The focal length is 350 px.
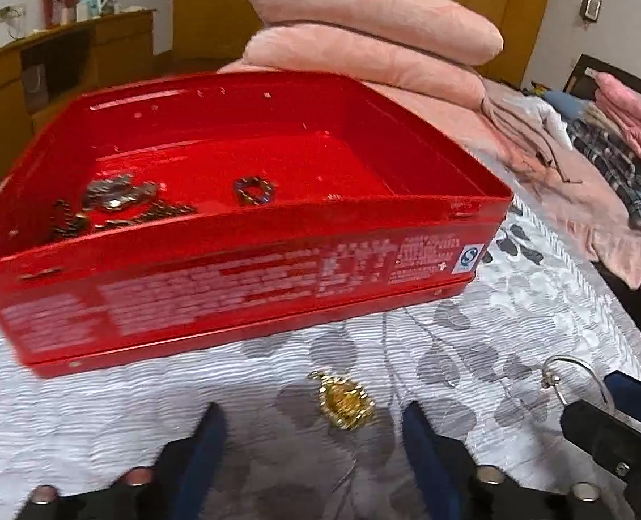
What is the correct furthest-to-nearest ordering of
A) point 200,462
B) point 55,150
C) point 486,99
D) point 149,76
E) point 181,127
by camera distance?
1. point 149,76
2. point 486,99
3. point 181,127
4. point 55,150
5. point 200,462

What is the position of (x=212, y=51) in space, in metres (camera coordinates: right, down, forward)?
(-1.111, -2.288, 3.116)

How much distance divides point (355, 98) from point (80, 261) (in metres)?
0.270

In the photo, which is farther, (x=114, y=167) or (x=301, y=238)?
(x=114, y=167)

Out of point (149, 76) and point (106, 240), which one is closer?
point (106, 240)

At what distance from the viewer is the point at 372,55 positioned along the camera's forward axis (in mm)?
745

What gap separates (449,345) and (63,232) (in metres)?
0.221

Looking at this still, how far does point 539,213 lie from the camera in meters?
0.304

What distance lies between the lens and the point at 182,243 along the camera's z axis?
0.338 feet

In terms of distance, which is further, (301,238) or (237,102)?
(237,102)

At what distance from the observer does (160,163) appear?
0.264 m

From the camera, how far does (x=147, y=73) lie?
2.147 metres

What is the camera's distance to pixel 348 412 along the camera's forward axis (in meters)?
0.125

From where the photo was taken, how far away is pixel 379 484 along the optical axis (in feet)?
0.356

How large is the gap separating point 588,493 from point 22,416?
0.669ft

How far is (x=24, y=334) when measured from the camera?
9.6 centimetres

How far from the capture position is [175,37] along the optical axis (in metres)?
3.007

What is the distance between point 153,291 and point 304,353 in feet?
0.234

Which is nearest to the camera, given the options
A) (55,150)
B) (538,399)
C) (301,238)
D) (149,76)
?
(301,238)

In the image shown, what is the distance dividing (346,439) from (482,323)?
0.349 ft

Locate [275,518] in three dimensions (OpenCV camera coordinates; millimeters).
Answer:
(-15, 88, 95)

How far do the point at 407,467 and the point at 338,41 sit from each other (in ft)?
2.855

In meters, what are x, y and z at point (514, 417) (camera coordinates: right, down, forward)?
(0.094, 0.071, 0.136)
